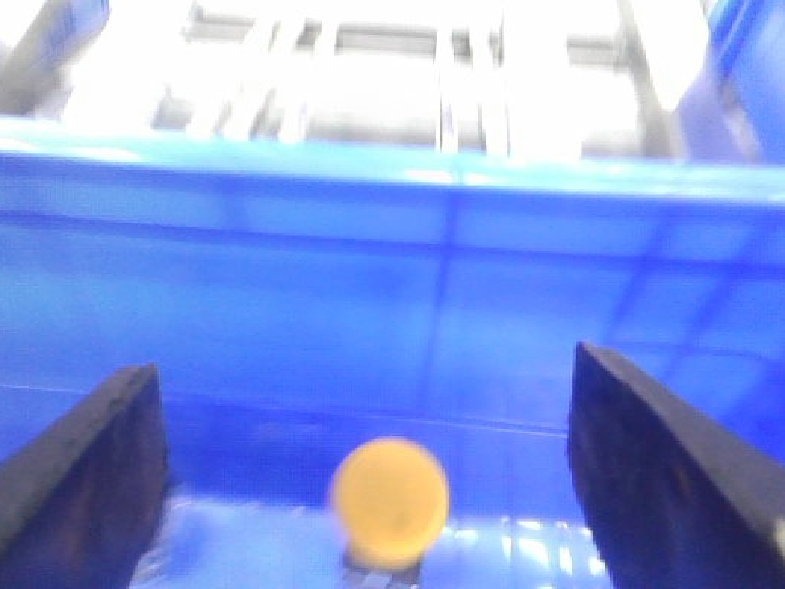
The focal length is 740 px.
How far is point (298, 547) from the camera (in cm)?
31.1
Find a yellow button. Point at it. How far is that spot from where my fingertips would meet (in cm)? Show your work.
Where the fingertips would meet: at (369, 412), depth ≈ 11.7 cm
Yellow button: at (390, 494), depth ≈ 24.7 cm
Ahead = object depth - fingertip depth = 24.7 - 11.7 = 13.0 cm
Right of the fingertips ≈ 1.0 cm
Down from the fingertips ≈ 6.2 cm
Distance = √(ahead² + right² + down²) = √(13.0² + 1.0² + 6.2²) = 14.4 cm
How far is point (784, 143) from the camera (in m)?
0.417
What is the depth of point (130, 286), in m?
0.281
